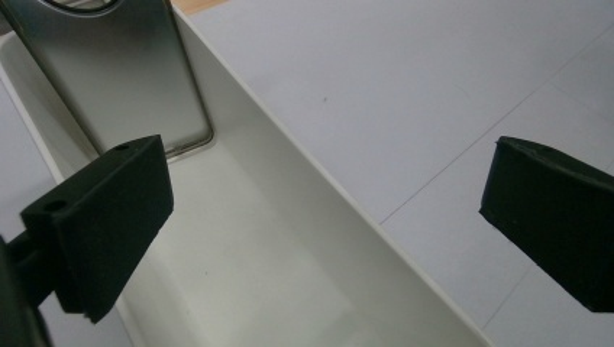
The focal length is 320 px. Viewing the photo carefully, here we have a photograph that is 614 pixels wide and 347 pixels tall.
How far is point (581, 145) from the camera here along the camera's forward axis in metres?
0.295

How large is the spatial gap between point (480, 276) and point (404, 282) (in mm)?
120

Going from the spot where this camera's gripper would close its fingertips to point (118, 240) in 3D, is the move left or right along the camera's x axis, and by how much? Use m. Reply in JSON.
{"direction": "left", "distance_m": 0.045}

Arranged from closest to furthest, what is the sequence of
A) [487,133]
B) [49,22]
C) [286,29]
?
[49,22]
[487,133]
[286,29]

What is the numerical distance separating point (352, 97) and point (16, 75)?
0.239m

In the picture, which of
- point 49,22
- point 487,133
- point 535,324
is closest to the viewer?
point 49,22

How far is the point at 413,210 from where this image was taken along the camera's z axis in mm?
243

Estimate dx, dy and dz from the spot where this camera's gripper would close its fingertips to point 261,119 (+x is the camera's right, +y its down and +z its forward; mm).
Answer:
(-29, -24, 59)

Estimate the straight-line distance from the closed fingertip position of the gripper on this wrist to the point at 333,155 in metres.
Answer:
0.156

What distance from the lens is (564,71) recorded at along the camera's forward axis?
35.0cm

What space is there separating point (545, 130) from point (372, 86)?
17.1 cm

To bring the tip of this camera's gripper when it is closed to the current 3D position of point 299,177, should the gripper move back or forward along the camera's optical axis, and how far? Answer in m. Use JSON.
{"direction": "forward", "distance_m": 0.060}

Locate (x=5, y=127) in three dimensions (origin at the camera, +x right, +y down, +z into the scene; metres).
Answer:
(-0.241, -0.037, 0.249)

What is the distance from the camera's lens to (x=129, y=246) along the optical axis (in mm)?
71

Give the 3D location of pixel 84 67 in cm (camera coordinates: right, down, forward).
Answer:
(-13.4, -6.4, 18.8)

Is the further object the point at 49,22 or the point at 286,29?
the point at 286,29

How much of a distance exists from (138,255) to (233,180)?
0.544 feet

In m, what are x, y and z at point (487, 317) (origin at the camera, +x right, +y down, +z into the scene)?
(0.119, 0.095, 0.207)

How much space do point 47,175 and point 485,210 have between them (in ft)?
0.927

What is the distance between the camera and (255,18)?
1.141 ft

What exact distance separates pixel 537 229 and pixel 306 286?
15.3 cm

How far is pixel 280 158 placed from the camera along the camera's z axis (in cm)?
17.4

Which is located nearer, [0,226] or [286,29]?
[0,226]

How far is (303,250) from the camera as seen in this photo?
0.702 ft

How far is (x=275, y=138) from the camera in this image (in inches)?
6.47

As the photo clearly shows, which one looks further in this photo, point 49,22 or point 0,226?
point 0,226

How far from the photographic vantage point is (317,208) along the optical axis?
17.0 centimetres
